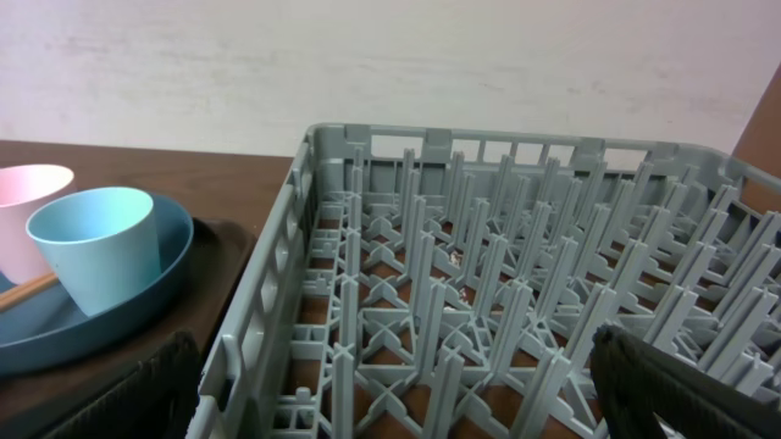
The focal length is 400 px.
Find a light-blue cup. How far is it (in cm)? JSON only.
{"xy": [99, 215], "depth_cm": 30.6}
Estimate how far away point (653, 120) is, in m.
0.58
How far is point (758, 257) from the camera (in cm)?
26.9
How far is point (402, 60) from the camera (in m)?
0.54
